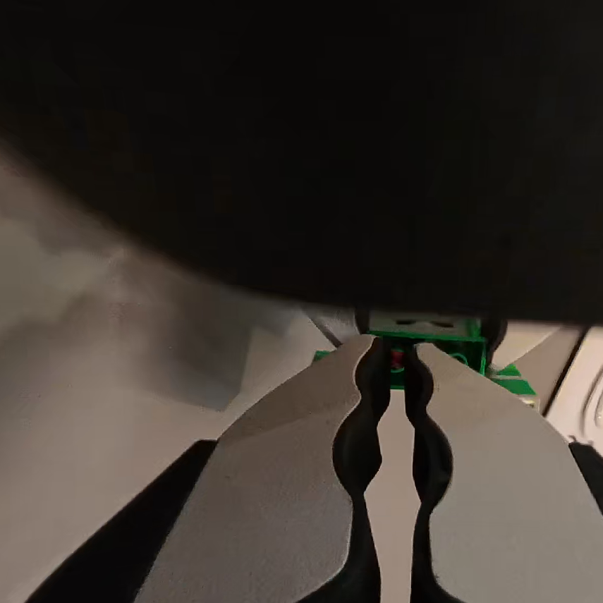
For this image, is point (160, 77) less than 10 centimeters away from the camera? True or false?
True
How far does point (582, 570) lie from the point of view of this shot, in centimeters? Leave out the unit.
6.3
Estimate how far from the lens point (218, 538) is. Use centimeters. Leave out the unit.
7.6
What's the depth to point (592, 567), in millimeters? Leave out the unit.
63
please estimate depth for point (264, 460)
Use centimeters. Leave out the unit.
9.0
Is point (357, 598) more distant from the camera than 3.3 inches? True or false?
False
